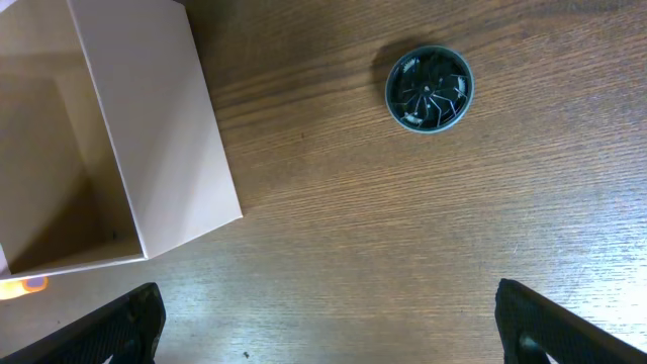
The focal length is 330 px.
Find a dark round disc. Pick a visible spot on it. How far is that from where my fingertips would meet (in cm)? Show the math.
Where the fingertips would meet: at (319, 301), depth ≈ 9.5 cm
Dark round disc: at (430, 88), depth ≈ 19.7 cm
Ahead = object depth - fingertip depth = 19.7 - 9.5 = 10.2 cm
Right of the fingertips ≈ 6.6 cm
Down from the fingertips ≈ -9.0 cm
Total distance = sqrt(ahead^2 + right^2 + down^2) = sqrt(10.2^2 + 6.6^2 + (-9.0)^2) = 15.1 cm
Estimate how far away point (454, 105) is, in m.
0.198
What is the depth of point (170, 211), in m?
0.220
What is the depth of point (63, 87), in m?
0.342
